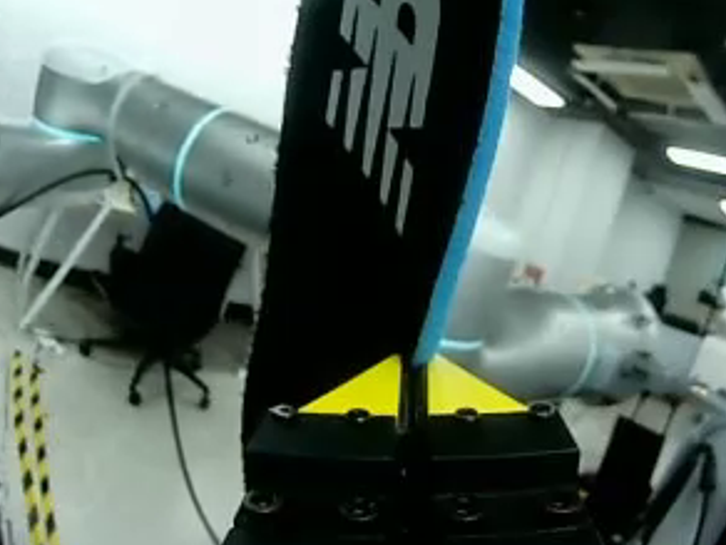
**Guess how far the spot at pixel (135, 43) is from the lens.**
Approximately 2.64 meters

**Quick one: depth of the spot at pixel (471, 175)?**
Approximately 0.11 meters

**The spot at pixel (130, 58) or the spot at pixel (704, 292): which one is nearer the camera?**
The spot at pixel (130, 58)

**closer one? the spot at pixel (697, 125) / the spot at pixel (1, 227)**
The spot at pixel (1, 227)

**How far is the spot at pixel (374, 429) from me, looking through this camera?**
Approximately 0.10 meters

